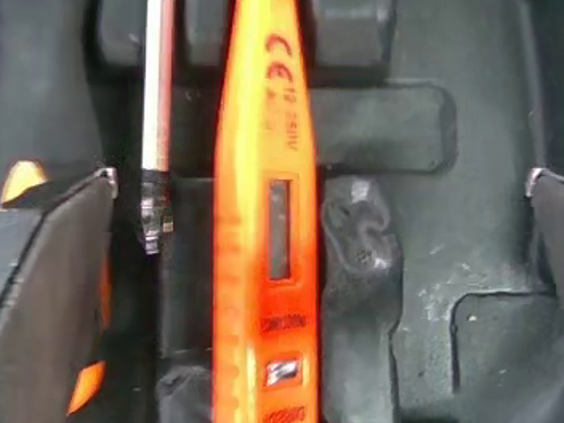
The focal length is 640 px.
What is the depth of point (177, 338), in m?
0.116
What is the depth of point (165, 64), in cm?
11.6
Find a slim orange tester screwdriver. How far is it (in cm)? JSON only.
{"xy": [265, 180], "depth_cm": 10.6}
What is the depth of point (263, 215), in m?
0.105
